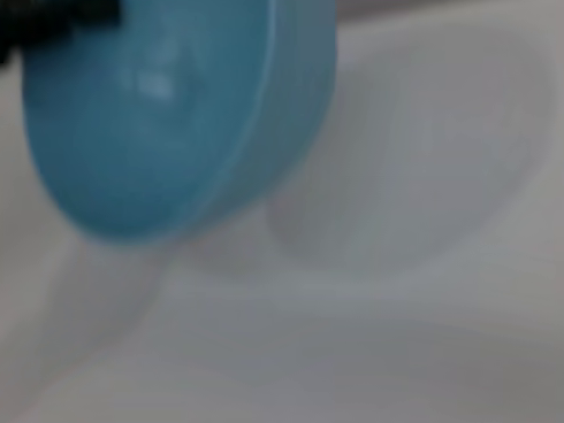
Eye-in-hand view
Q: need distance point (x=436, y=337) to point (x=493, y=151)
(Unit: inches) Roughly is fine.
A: Best guess: 4 in.
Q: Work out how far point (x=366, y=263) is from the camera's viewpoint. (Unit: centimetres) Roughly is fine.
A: 34 cm or so.
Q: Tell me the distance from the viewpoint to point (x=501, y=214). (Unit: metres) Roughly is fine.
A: About 0.31 m.
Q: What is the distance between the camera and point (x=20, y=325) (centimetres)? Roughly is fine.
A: Approximately 45 cm.
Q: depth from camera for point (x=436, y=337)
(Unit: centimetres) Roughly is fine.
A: It's roughly 29 cm from the lens.
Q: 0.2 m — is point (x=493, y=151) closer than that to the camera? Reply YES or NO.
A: NO
